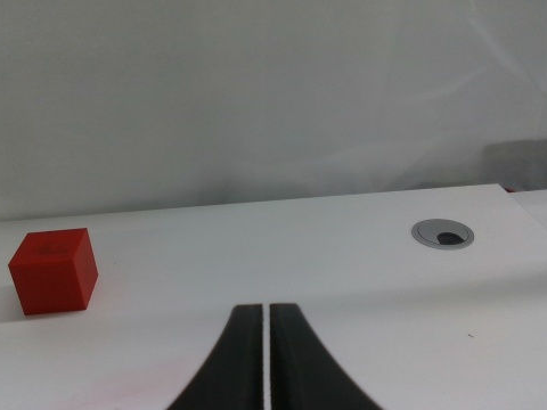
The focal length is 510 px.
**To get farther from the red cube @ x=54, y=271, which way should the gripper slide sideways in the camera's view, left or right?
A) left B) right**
B)

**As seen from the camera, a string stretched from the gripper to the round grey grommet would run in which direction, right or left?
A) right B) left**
A)

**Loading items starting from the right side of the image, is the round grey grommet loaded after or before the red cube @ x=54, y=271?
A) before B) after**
A)

